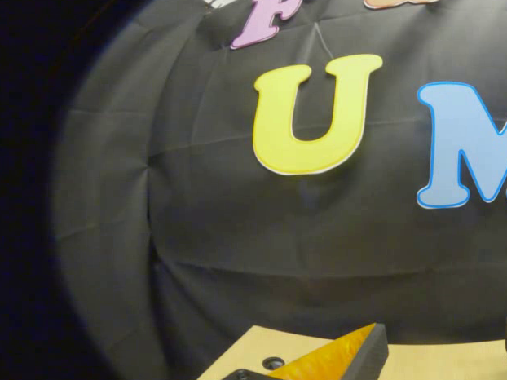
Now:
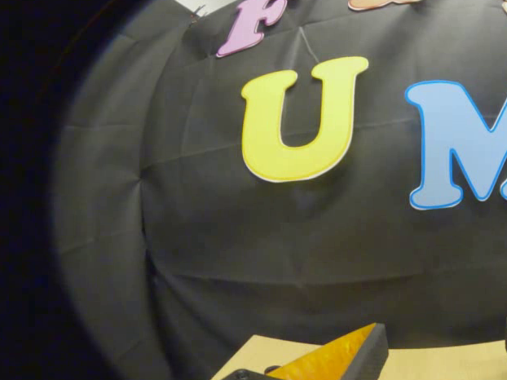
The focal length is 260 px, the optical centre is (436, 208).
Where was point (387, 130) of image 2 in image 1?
[397, 129]
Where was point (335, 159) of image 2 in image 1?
[345, 154]
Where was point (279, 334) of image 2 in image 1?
[279, 326]
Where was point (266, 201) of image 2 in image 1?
[273, 193]
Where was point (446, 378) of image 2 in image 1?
[443, 376]
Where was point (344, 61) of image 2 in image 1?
[358, 58]
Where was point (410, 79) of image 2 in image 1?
[422, 79]
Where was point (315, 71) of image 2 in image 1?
[329, 67]
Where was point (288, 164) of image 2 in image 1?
[298, 157]
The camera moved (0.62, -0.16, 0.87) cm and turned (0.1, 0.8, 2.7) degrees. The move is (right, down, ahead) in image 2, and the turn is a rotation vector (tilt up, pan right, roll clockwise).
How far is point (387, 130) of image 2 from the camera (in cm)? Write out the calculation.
Match in image 1: (397, 129)
Lens distortion: too large to triangulate
Depth ≈ 57.2 cm
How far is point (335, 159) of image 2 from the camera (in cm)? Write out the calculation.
Match in image 1: (345, 154)
Lens distortion: too large to triangulate
Depth ≈ 55.8 cm
